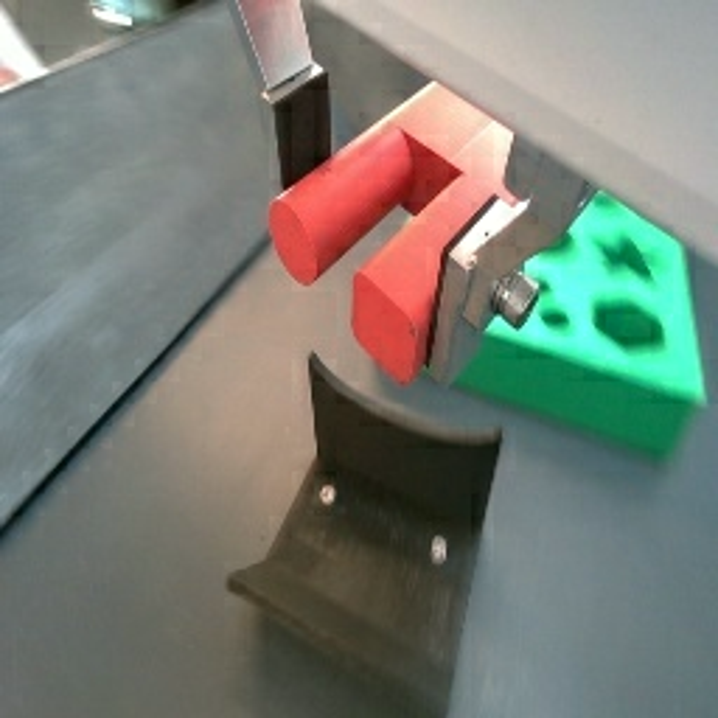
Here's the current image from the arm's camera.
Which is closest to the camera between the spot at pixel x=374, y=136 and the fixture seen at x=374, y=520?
The spot at pixel x=374, y=136.
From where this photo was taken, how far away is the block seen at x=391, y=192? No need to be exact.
6 inches.
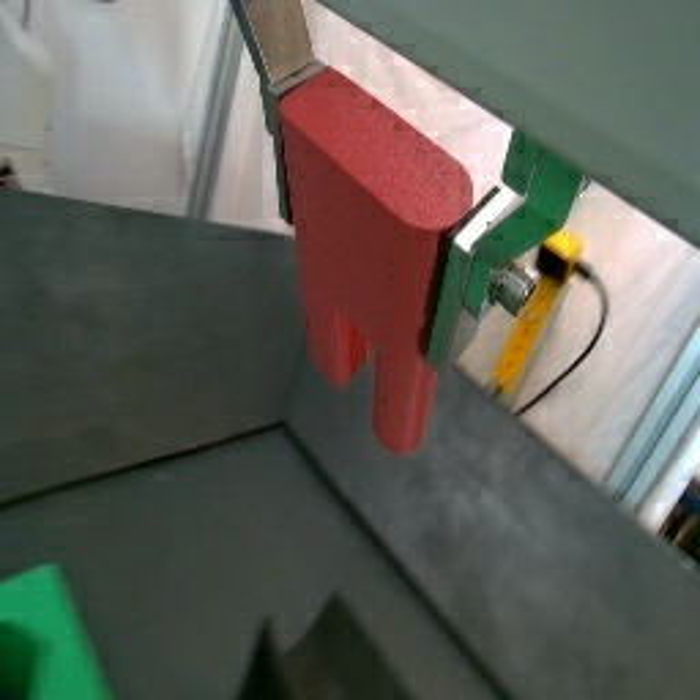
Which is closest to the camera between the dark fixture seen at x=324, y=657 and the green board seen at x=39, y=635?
The green board.
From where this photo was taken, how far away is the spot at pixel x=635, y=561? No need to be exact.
18 inches.
